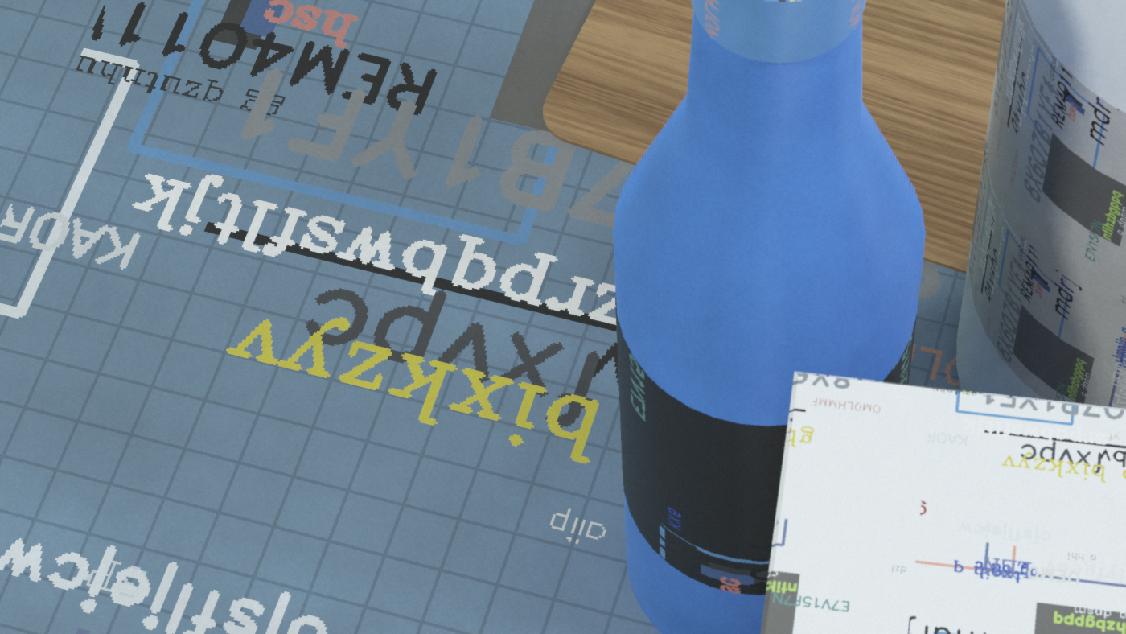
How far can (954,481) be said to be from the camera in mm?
520

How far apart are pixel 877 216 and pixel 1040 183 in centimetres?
6.9

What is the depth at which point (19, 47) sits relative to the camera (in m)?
0.783

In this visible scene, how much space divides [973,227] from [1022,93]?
0.083m

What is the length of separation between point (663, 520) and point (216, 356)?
144 mm

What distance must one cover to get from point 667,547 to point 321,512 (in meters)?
0.100

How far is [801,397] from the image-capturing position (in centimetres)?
52.9

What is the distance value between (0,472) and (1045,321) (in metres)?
0.250

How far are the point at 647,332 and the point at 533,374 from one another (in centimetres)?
15.0

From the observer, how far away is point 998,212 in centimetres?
64.3

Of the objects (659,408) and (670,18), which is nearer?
(659,408)

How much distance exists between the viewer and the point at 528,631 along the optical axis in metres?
0.692

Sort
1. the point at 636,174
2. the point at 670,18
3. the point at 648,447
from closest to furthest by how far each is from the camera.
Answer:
1. the point at 636,174
2. the point at 648,447
3. the point at 670,18

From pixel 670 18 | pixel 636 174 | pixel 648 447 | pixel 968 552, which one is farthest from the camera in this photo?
pixel 670 18

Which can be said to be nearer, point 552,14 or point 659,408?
point 659,408

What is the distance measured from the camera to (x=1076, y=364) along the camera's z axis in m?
0.651

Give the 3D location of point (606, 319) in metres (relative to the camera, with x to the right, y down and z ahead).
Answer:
(0.011, 0.000, 0.734)

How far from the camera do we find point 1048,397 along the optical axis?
2.195 feet

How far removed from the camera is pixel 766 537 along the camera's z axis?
627 mm

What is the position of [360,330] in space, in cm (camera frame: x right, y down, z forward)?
(-4.9, 0.3, 73.5)

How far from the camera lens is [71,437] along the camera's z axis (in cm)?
72.3

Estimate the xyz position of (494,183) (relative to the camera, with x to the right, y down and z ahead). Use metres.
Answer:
(-0.017, -0.033, 0.756)
